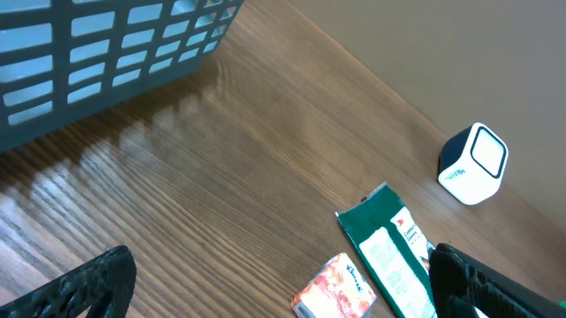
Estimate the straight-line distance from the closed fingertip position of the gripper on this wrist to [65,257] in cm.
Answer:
19.2

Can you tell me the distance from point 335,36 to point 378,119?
221 mm

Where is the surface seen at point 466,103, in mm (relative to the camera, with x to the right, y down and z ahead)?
(380, -116, 593)

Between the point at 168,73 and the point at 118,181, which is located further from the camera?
the point at 168,73

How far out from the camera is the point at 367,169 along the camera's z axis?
43.3 centimetres

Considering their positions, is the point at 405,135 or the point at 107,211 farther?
the point at 405,135

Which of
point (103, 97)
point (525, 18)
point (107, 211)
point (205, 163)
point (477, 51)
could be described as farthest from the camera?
point (477, 51)

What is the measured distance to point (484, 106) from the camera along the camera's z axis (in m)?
0.582

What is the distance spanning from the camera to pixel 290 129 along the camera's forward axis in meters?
0.393

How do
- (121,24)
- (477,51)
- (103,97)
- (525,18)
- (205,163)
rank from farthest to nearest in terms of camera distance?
(477,51) > (525,18) > (205,163) > (103,97) > (121,24)

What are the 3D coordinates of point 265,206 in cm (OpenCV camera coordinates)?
(-2.0, 5.0, 30.8)

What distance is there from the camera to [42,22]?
6.04 inches

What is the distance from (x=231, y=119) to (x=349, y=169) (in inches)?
7.12

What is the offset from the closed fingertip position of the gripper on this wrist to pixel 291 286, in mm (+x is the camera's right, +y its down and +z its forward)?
(8, 88, 180)

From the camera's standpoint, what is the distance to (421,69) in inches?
23.20

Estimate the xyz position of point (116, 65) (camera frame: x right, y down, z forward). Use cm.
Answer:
(-13.6, -7.6, 23.0)

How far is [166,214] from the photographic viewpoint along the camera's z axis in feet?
0.829

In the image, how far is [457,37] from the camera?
53.0cm

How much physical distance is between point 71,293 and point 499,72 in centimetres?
68.5

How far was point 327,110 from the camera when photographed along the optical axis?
1.516ft

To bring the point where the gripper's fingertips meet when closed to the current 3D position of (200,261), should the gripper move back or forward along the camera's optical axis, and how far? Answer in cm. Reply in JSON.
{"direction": "forward", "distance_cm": 15.1}

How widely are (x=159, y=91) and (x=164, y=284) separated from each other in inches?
7.96

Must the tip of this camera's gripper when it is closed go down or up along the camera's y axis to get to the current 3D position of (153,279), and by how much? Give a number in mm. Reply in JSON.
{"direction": "down", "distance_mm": 60}

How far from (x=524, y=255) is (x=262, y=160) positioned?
0.544 m

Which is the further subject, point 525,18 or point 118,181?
point 525,18

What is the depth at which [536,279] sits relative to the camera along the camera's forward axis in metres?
0.507

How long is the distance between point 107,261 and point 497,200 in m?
0.725
